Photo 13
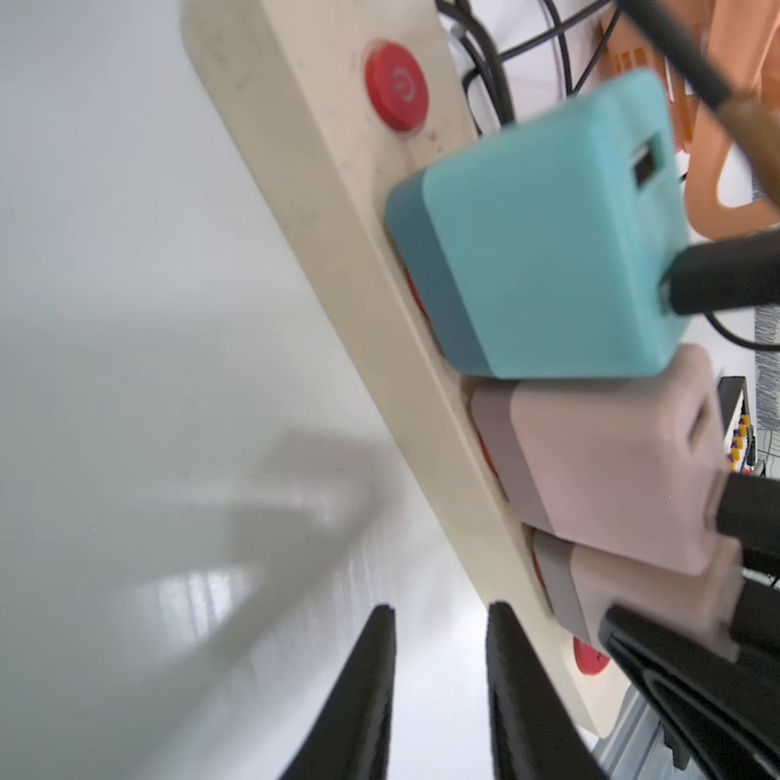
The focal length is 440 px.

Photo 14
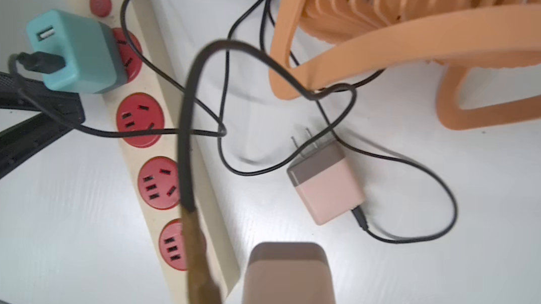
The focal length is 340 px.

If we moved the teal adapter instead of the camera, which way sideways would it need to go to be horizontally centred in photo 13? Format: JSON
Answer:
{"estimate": "left"}
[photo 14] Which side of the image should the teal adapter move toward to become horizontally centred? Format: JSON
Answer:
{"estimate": "right"}
